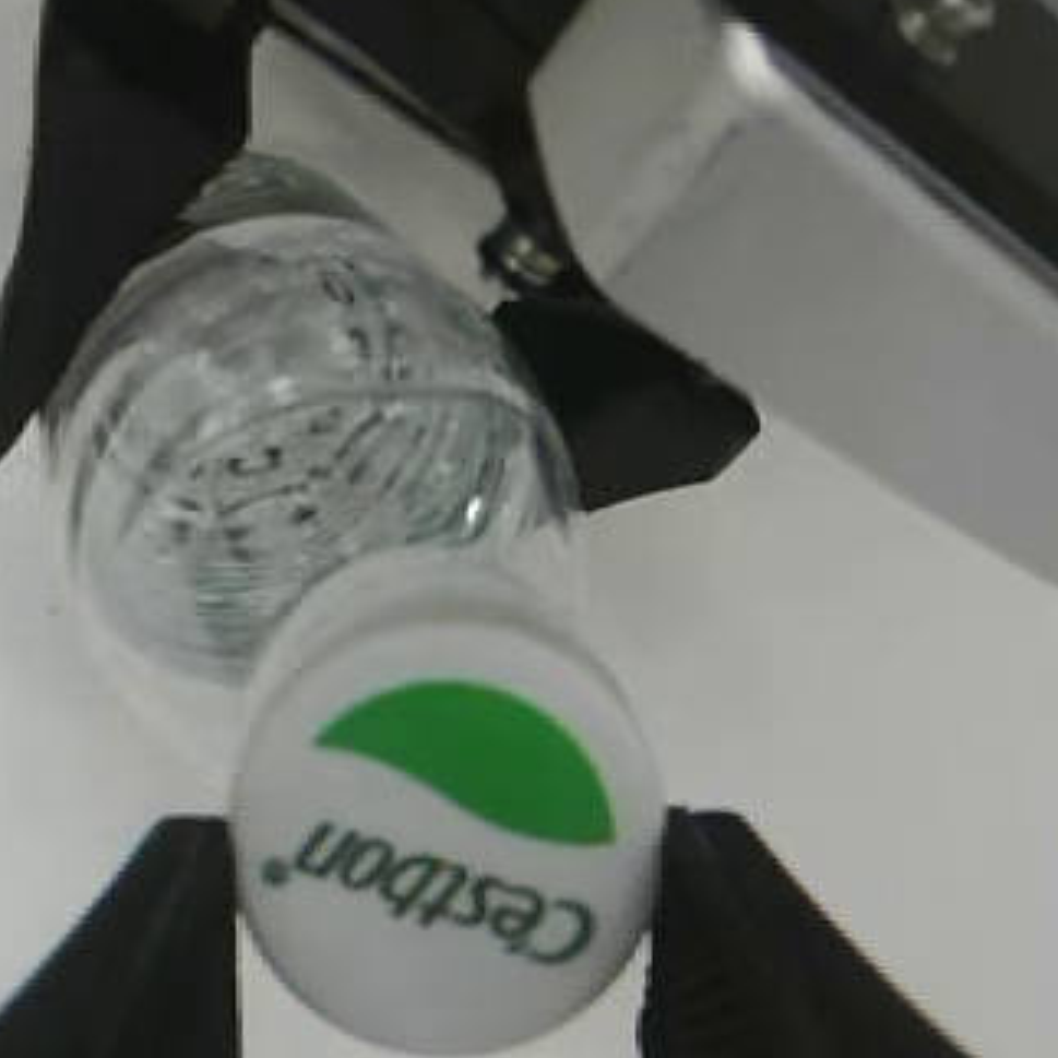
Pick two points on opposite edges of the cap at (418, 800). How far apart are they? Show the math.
Real size ≈ 3.0 cm
Opposite edges: (237, 772), (661, 838)
Size in the image = √((661 − 237)² + (838 − 772)²) = 429 px
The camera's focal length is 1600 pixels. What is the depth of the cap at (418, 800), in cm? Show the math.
Depth = focal length × real size / size in the image = 1600 × 3.0 / 429 = 11.2 cm
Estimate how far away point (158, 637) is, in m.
0.180
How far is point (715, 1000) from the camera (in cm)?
9.8
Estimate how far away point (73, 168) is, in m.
0.182
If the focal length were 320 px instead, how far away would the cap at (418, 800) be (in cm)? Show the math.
Depth = focal length × real size / size in the image = 320 × 3.0 / 429 = 2.2 cm
